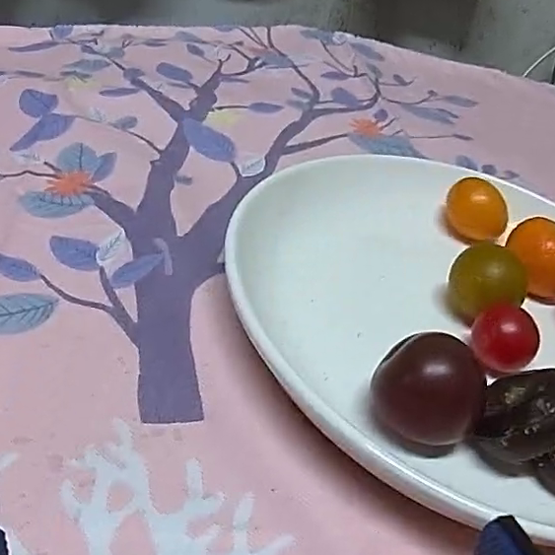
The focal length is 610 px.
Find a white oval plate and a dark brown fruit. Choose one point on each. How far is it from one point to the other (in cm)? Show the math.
White oval plate: pixel (338, 246), depth ≈ 30.0 cm
Dark brown fruit: pixel (426, 389), depth ≈ 19.2 cm
Gap across the image ≈ 6.8 cm
Depth gap = 30.0 - 19.2 = 10.8 cm
Distance = √(gap across the image² + depth gap²) = √(6.8² + 10.8²) = 12.8 cm
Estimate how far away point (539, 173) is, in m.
0.439
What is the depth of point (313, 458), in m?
0.210
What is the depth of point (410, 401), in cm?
19.4
